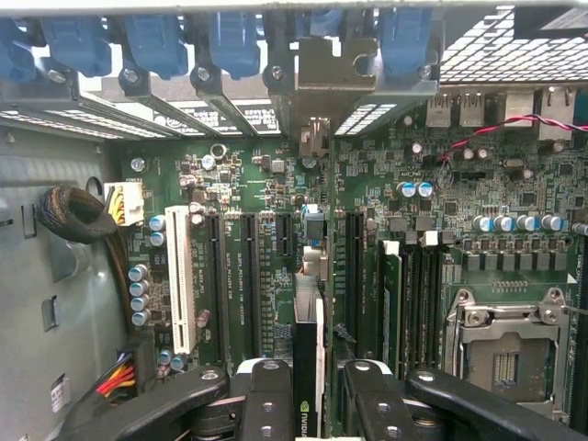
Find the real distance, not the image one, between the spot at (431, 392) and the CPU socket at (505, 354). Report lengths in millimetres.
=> Approximately 168 millimetres.
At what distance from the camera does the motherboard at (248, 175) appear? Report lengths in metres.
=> Depth: 0.212 metres.
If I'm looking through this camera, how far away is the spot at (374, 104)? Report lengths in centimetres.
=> Depth: 11.3 centimetres.
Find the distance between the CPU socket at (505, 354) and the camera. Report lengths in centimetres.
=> 22.2 centimetres from the camera.
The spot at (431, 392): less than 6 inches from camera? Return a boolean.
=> true
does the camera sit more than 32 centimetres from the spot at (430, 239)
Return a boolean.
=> false
